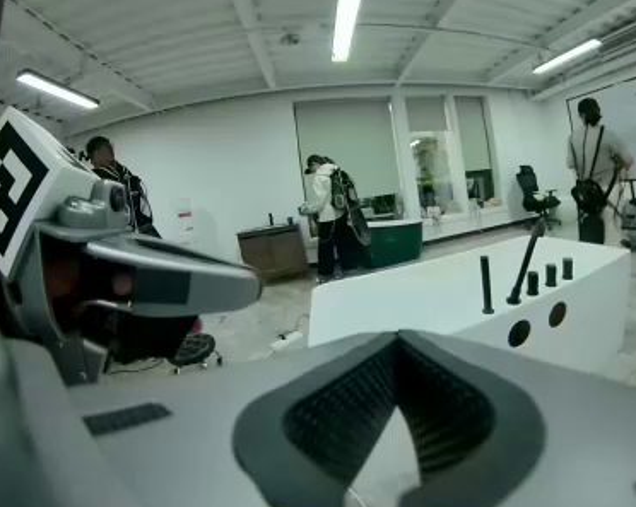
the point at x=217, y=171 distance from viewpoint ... 3.652 m
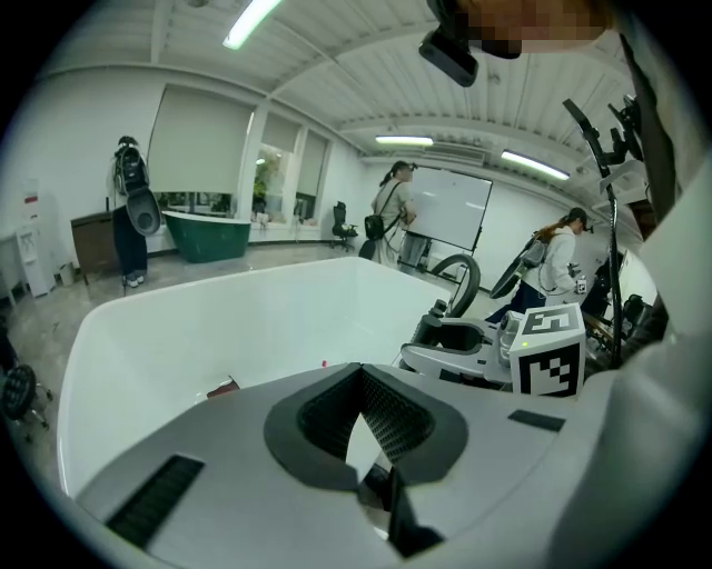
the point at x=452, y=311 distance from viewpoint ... 0.319 m
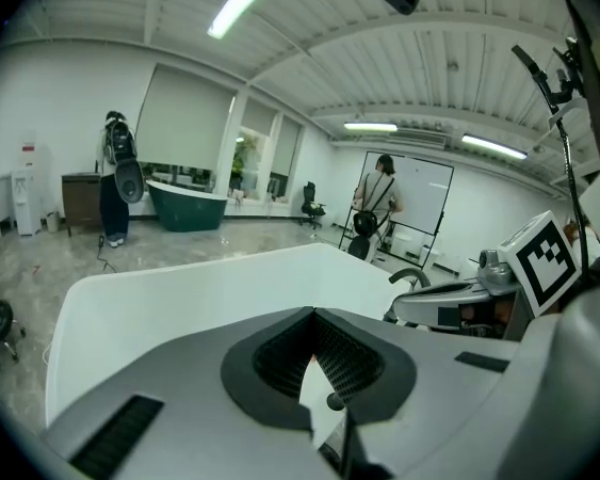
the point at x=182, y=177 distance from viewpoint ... 2.365 m
